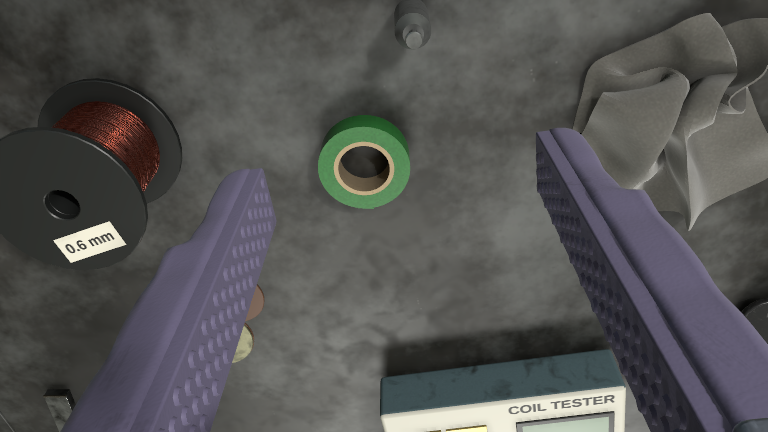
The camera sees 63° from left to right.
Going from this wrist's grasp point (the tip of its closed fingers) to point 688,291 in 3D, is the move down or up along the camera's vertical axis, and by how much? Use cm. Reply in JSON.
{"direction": "down", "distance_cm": 2.2}

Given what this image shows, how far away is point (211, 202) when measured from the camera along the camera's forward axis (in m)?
0.152

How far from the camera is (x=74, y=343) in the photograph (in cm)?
53.7

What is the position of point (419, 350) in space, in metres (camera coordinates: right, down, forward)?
(0.030, 0.115, 0.539)

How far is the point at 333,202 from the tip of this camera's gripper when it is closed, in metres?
0.295

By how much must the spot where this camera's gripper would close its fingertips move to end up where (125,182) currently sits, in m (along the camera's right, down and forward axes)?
(-0.152, -0.009, 0.191)

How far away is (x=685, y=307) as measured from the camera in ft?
0.306

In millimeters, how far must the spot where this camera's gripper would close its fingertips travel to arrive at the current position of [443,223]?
304

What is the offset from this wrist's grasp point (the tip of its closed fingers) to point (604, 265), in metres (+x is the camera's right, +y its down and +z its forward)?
(0.034, 0.019, -0.058)

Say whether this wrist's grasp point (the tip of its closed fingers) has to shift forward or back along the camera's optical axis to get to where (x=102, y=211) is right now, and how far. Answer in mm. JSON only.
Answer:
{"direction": "forward", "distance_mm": 202}

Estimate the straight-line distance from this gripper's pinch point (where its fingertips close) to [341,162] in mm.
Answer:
277

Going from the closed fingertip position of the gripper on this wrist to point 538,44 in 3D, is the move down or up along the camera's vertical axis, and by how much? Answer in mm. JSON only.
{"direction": "up", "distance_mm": 98}

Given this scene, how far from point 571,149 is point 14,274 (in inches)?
19.25

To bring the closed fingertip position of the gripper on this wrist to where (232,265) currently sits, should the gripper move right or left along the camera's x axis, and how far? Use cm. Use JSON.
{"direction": "left", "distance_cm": 3.6}

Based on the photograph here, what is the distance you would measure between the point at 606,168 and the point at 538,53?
0.314 feet

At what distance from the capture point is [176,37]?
1.295ft

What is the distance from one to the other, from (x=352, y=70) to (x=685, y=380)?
34.9 centimetres

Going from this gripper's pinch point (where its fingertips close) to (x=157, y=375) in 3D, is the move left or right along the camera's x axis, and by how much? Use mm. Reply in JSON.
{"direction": "left", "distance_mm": 40}

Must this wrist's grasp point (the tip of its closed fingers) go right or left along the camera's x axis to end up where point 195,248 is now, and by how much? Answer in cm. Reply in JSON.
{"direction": "left", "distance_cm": 4.4}

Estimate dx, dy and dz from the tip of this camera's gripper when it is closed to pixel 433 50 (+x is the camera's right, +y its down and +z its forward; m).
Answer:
(0.027, -0.095, 0.231)
